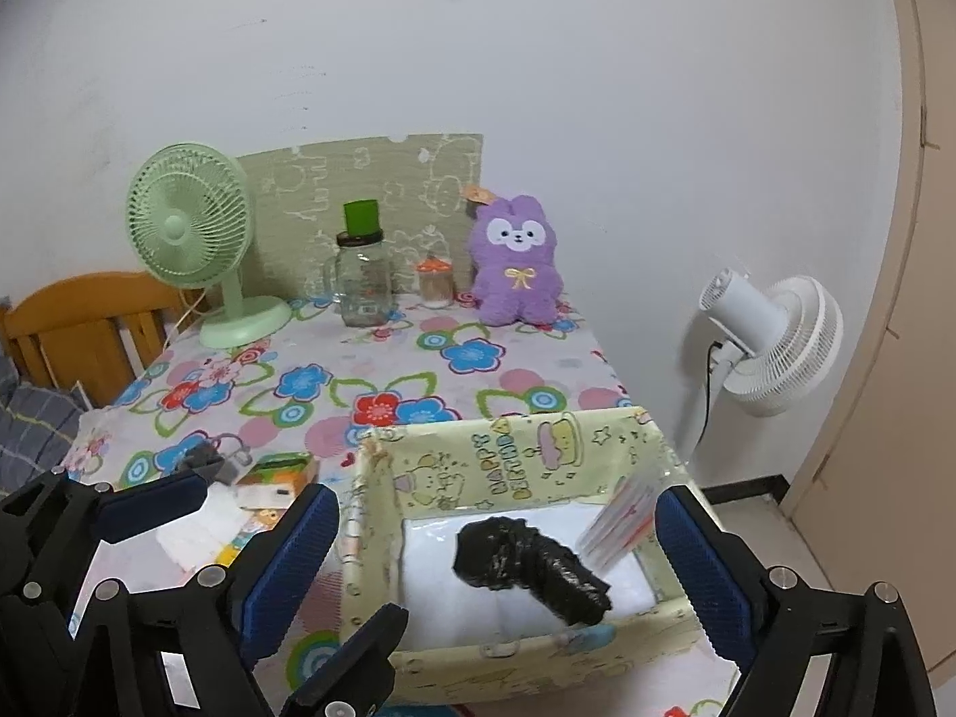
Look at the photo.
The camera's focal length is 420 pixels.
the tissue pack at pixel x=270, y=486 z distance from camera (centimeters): 27.5
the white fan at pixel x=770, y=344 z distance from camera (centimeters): 61.7
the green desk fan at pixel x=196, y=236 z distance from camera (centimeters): 42.2
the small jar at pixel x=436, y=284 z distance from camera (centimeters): 64.5
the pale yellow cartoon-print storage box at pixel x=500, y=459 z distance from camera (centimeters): 27.7
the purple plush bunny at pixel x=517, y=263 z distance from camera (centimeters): 59.6
